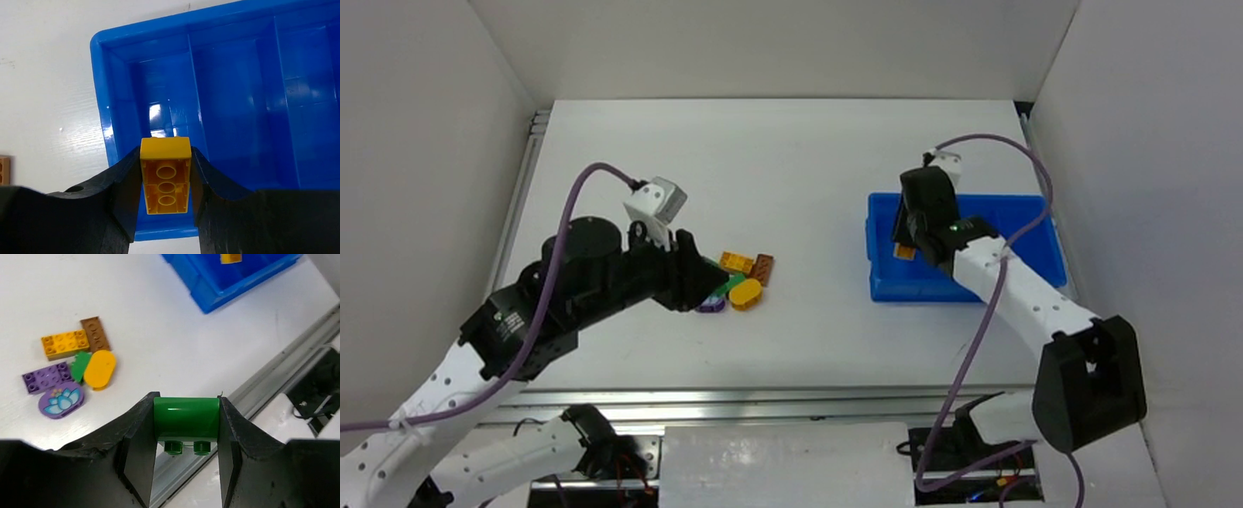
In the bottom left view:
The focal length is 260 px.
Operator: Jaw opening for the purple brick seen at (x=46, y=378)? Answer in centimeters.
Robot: 3.2 cm
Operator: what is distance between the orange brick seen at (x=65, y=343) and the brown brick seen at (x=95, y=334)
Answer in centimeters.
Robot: Close to 5.6 cm.
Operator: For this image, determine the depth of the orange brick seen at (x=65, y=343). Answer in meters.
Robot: The orange brick seen at (x=65, y=343) sits about 0.396 m away.
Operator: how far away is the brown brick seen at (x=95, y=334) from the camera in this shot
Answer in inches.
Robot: Estimated at 17.2 in.
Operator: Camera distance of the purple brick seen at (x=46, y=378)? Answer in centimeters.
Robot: Looks like 38.2 cm.
